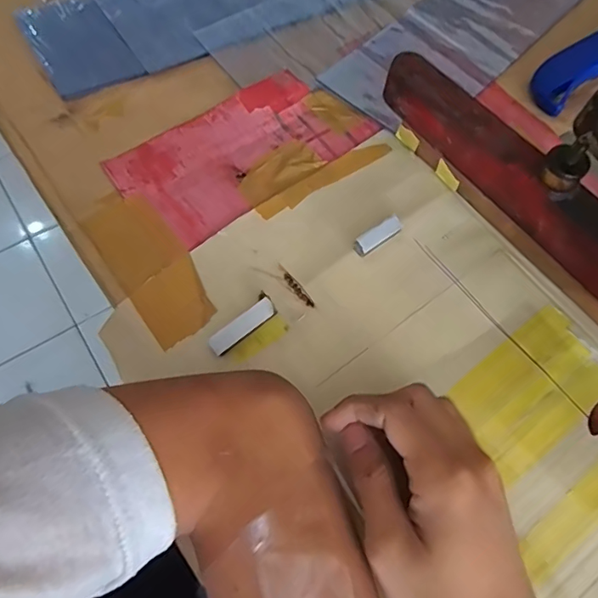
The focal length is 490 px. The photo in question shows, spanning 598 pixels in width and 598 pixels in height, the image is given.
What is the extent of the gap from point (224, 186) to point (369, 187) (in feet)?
0.337

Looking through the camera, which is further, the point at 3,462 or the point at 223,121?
the point at 223,121

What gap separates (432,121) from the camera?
0.317 meters

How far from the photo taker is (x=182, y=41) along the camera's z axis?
0.399 meters

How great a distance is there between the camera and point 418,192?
1.155 feet

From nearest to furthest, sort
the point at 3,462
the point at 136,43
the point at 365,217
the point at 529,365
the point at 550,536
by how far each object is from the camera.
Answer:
the point at 3,462 < the point at 550,536 < the point at 529,365 < the point at 365,217 < the point at 136,43

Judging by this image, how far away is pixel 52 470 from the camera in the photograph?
0.176 meters

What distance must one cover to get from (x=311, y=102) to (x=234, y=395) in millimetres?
254

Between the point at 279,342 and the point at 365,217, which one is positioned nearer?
the point at 279,342

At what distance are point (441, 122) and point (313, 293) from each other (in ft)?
0.443

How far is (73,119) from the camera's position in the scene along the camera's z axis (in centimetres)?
36.9

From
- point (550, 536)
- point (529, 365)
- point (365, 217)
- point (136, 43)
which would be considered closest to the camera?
point (550, 536)

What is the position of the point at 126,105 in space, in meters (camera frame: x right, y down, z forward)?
(-0.130, -0.146, 0.373)

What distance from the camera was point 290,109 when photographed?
0.381 meters

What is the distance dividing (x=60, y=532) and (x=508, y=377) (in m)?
0.253

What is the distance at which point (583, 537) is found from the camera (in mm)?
269

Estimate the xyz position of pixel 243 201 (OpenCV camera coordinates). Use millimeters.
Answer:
(-38, -67, 341)

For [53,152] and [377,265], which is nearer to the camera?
[377,265]

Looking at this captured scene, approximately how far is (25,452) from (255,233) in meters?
0.194

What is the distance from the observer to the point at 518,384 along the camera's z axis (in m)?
0.304

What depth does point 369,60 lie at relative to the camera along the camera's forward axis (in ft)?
1.321

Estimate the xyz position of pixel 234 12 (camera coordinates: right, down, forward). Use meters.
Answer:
(-0.054, -0.239, 0.413)

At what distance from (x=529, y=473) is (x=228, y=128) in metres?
0.306
